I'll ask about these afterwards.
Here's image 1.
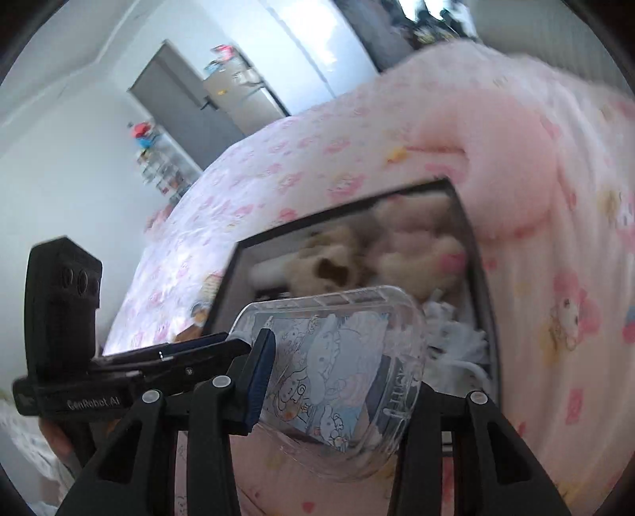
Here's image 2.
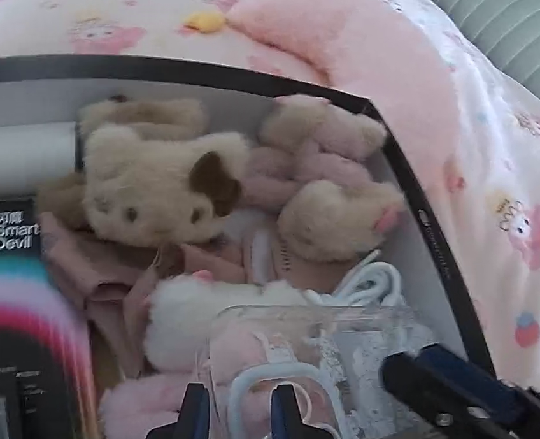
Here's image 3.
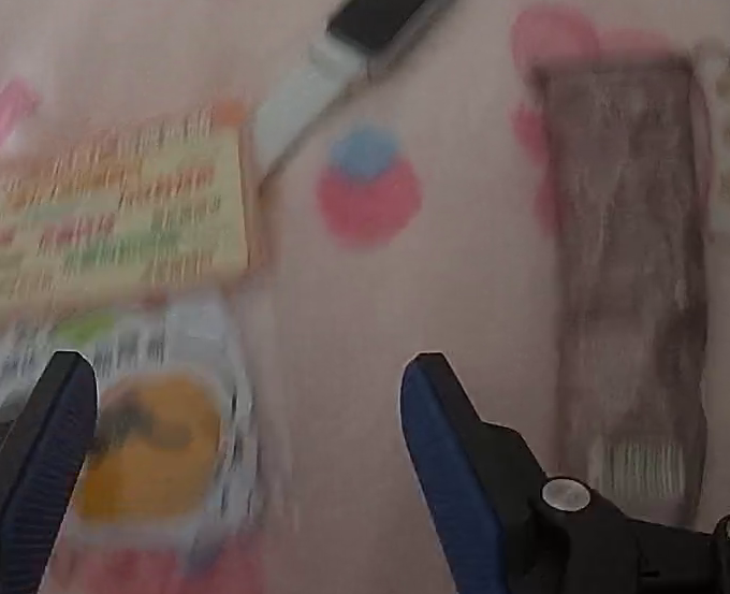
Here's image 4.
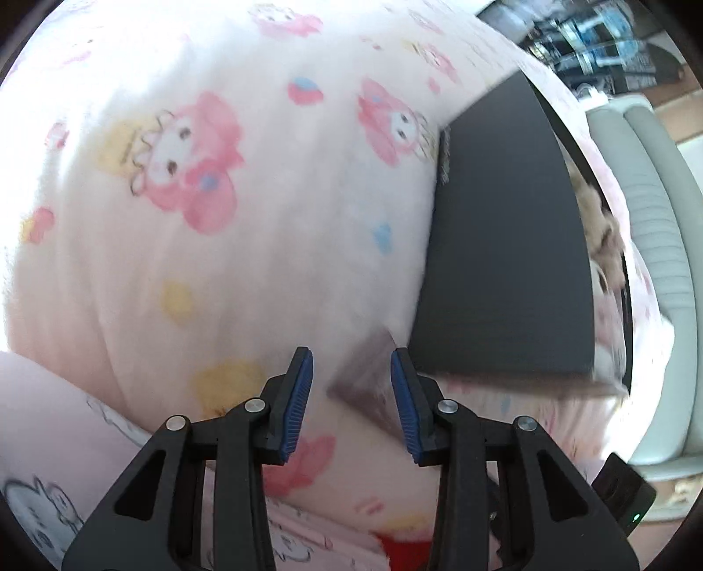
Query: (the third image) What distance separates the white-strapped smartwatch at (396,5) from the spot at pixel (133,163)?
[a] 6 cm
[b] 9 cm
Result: b
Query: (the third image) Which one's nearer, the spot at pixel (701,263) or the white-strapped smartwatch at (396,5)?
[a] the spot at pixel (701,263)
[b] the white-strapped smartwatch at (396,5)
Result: a
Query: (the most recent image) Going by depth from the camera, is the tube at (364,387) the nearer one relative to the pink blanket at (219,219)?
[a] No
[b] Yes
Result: a
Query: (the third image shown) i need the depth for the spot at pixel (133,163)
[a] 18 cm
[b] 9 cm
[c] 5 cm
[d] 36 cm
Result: a
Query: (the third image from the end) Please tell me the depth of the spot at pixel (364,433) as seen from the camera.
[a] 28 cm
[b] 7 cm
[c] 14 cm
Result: c
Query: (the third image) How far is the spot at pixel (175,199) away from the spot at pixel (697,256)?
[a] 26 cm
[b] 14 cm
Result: b
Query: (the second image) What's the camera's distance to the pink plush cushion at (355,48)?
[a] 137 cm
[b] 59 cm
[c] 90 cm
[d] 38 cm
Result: d
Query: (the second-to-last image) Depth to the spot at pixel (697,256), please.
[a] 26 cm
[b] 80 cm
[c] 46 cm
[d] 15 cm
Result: d
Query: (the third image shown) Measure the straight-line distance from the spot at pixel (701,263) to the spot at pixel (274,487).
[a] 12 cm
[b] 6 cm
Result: a
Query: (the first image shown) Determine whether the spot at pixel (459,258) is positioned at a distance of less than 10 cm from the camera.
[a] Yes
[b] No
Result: b
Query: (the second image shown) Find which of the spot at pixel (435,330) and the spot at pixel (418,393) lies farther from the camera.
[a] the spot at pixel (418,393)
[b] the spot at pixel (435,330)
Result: b
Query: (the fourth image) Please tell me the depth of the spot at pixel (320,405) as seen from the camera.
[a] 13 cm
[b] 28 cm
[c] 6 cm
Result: a
